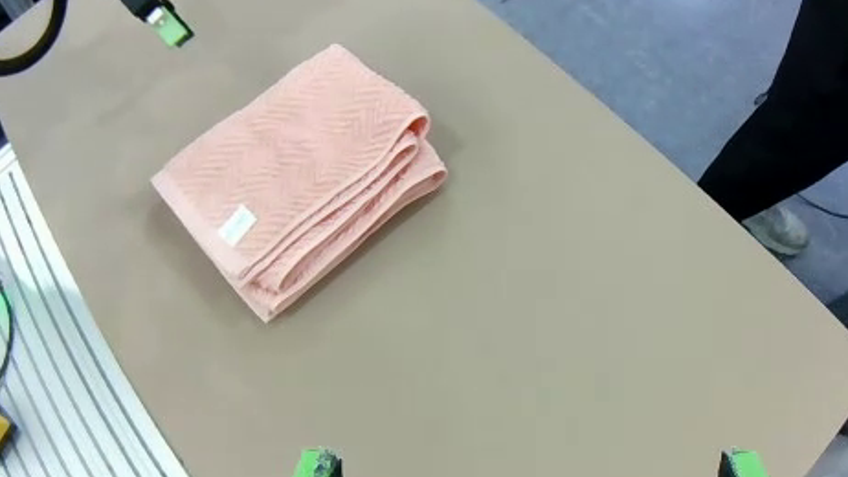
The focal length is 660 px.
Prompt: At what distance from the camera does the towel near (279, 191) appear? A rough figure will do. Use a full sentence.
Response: The towel near (279, 191) is at a depth of 25 in.

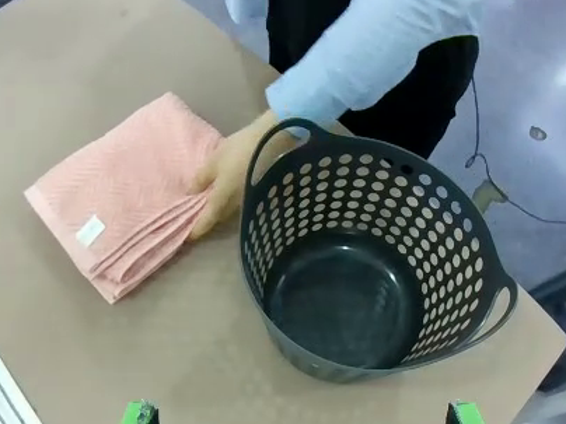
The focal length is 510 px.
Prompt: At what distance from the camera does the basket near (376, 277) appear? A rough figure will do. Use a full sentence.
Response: The basket near (376, 277) is at a depth of 26 in.

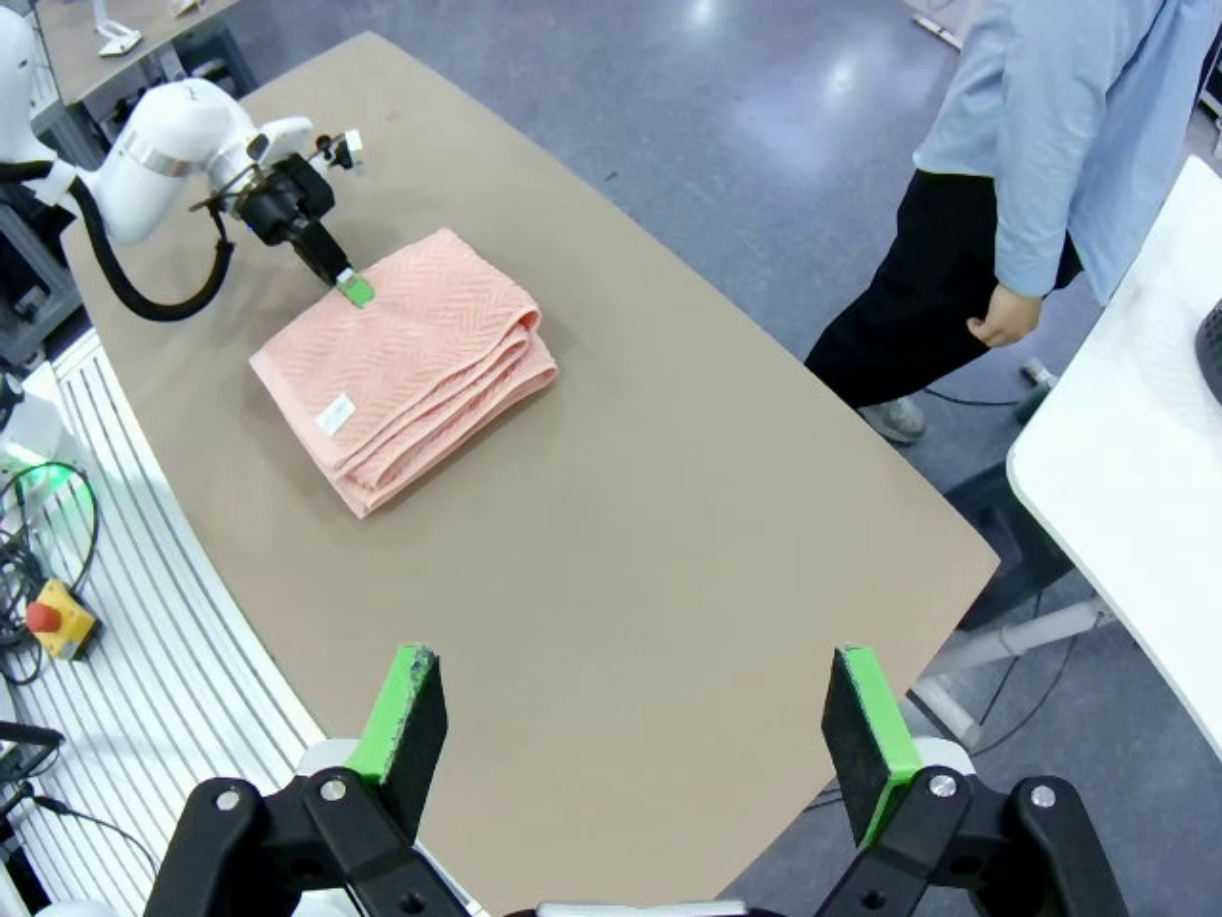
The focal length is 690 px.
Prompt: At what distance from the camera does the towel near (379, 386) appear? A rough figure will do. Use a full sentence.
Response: The towel near (379, 386) is at a depth of 25 in.

